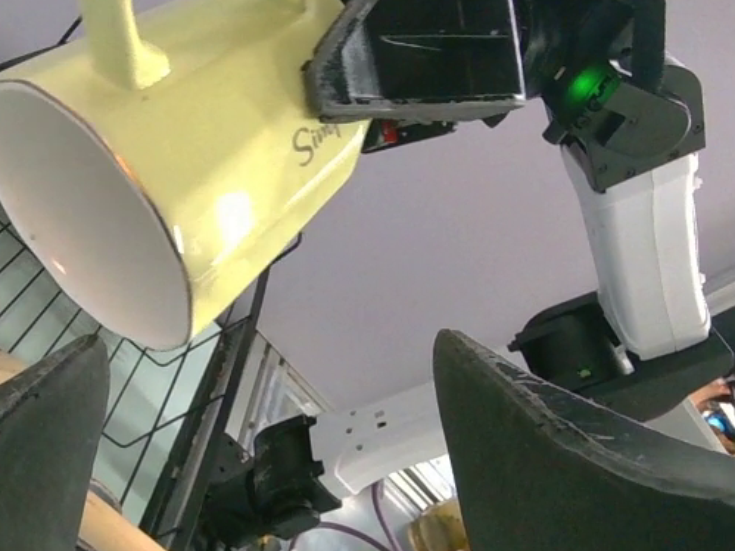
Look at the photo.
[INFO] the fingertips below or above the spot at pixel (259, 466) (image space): Above.
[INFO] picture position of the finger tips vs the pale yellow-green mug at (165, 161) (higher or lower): Lower.
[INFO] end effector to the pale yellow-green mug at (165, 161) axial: 2.9 centimeters.
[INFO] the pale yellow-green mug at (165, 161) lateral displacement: Left 2.3 centimeters.
